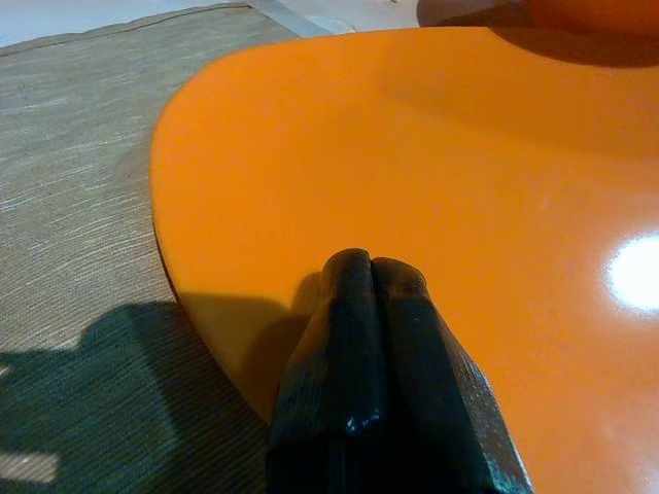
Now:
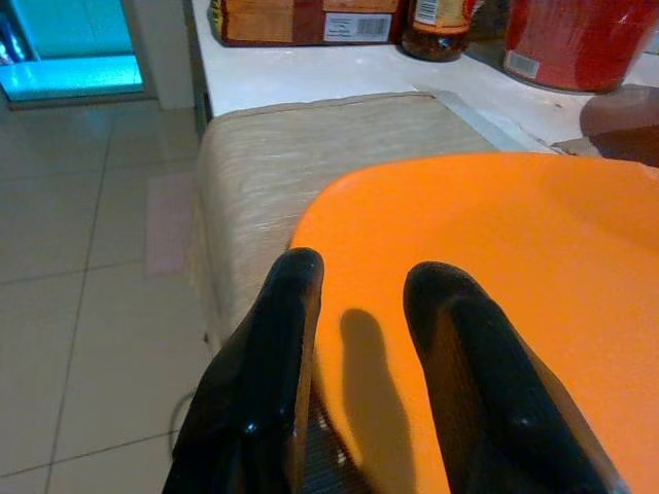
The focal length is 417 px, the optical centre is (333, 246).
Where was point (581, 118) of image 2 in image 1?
[417, 11]
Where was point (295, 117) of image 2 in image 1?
[64, 54]
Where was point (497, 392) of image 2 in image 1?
on the gripper
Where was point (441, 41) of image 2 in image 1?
out of view
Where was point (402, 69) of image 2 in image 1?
out of view
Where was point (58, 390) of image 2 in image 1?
out of view
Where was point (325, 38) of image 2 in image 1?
out of view
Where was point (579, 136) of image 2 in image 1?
[415, 25]
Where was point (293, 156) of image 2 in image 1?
[61, 103]
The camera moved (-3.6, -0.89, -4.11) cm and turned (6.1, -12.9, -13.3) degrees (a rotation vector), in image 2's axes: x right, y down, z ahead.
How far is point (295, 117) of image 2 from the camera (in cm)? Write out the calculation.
In image 1: (64, 54)
Lens distortion: small
Without the rotation = (64, 54) rotated by (-6.1, 12.9, 13.3) degrees = (227, 82)
Disparity in x = 227 - 295 = -68 px
Pixels from centre = 227 - 333 = -106 px
Depth = (focal length · move right - pixels from centre · move ahead) / disparity = (417 · (-3.6) - (-106) · (-4.11)) / (-68) = (-1501.2 - 435.66) / (-68) = -1936.86 / (-68) = 28.5 cm
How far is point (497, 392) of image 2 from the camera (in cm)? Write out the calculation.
In image 1: it moves with the camera, so can't triangulate
Estimated depth ≈ 6.0 cm
